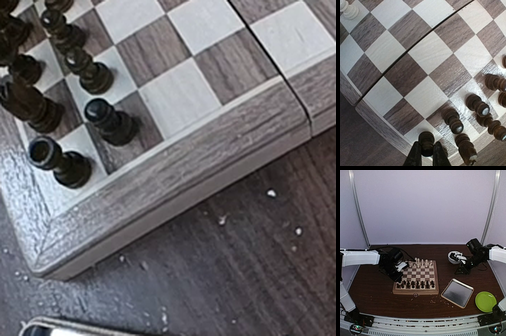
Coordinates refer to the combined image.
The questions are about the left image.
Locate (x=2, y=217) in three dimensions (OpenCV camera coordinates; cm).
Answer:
(-9.2, 2.5, 26.0)

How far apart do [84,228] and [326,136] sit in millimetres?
118

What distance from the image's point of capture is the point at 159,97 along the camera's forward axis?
0.222 meters

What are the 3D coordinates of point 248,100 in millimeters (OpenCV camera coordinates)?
(34, -29, 208)

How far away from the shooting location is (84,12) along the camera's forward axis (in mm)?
253

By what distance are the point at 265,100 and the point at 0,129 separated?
0.135 m

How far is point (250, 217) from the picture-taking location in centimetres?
21.9

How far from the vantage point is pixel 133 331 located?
0.219 meters

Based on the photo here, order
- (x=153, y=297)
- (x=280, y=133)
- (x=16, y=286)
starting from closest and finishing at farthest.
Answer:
(x=280, y=133)
(x=153, y=297)
(x=16, y=286)

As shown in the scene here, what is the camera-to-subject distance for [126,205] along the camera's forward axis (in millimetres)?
211

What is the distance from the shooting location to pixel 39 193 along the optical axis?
0.227m

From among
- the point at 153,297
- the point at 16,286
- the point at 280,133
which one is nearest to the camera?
the point at 280,133

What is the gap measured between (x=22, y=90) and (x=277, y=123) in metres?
0.111

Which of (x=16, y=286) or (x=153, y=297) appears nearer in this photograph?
(x=153, y=297)

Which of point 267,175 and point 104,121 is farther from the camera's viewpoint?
point 267,175

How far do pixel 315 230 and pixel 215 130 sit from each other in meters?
0.062

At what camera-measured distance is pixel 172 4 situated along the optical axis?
0.775 feet

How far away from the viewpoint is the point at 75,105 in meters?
0.235

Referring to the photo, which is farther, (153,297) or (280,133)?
(153,297)

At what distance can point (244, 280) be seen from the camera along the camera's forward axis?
21.1 cm

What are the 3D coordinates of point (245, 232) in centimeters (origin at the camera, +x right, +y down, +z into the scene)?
(3.5, 2.9, 21.7)

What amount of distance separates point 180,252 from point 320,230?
6.5cm

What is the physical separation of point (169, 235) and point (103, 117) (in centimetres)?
6.5
